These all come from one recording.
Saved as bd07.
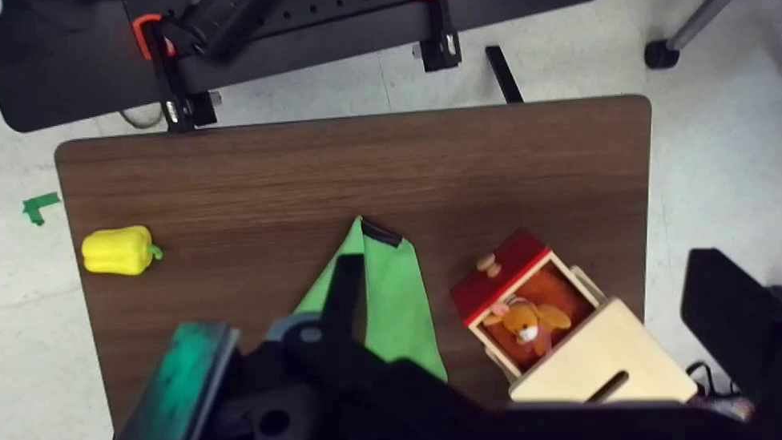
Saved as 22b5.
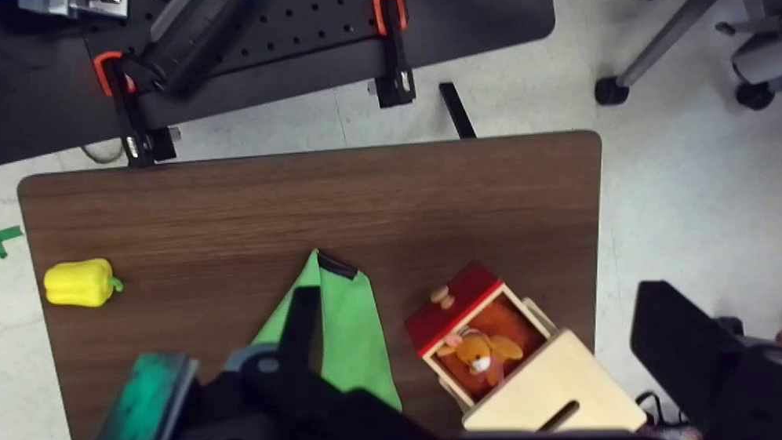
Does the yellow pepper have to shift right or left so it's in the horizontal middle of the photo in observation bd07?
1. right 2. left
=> 1. right
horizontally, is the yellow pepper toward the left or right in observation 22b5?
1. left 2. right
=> 1. left
